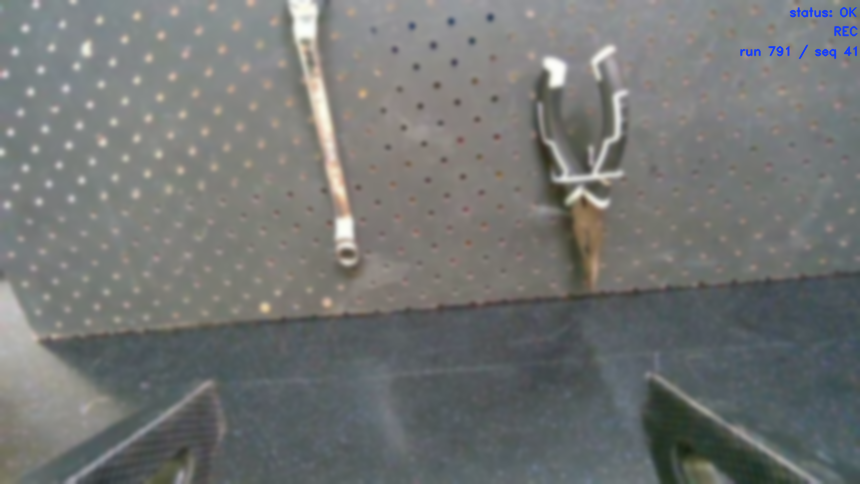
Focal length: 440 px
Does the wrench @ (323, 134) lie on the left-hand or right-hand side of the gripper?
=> left
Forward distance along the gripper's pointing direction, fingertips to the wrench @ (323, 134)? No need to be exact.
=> 225 millimeters
